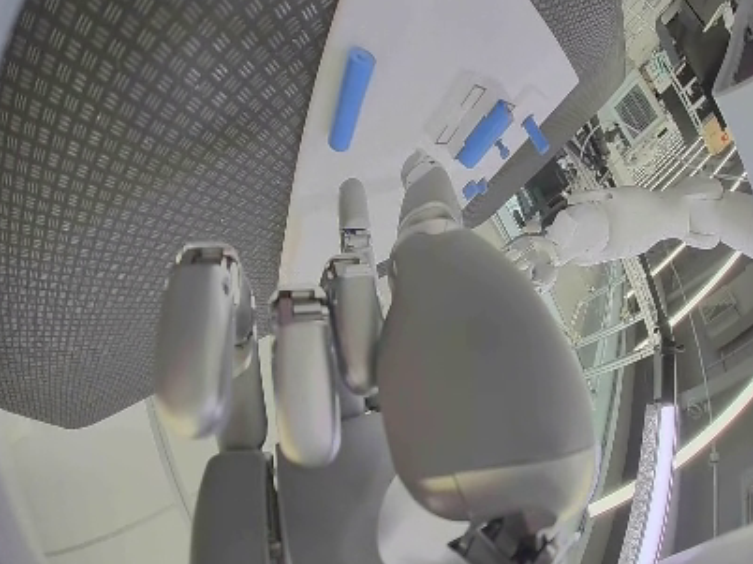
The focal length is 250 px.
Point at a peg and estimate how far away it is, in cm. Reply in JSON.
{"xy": [353, 96], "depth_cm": 11.9}
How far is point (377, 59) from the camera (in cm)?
12.5
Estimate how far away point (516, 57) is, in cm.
18.4
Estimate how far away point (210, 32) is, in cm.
6.7
